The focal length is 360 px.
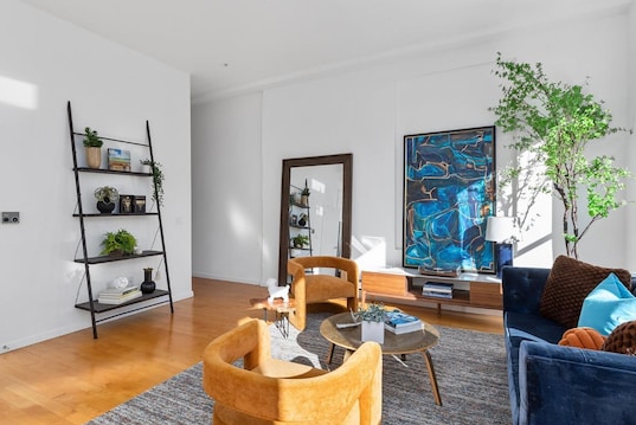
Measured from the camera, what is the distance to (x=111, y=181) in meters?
3.99

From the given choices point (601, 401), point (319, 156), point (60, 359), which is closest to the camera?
point (601, 401)

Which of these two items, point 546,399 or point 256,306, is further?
point 256,306

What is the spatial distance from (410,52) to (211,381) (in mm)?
4440

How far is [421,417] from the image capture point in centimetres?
209

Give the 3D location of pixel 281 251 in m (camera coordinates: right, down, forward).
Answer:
(-0.56, 0.59, 5.39)

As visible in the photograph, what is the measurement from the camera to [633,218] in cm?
352

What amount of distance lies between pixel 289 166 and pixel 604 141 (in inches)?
144

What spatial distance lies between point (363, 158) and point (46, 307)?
3.97 meters

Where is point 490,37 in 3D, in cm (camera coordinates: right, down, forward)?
(191, -194, 420)

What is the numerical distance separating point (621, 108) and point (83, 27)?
18.0ft

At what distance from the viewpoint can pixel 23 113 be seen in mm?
3226

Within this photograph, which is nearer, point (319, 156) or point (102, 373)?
point (102, 373)

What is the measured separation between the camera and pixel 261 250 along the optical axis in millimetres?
5723

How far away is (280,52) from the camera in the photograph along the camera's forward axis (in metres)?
4.58

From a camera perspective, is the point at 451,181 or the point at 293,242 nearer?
the point at 451,181

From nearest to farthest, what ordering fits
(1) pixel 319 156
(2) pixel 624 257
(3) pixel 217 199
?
(2) pixel 624 257 < (1) pixel 319 156 < (3) pixel 217 199

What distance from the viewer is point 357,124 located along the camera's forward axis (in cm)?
500

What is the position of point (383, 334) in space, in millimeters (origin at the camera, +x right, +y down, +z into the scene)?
(411, 780, 2290)

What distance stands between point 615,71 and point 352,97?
109 inches

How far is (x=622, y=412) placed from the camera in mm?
1084

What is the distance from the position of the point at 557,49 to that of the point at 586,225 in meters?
1.88

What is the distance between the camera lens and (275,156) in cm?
558
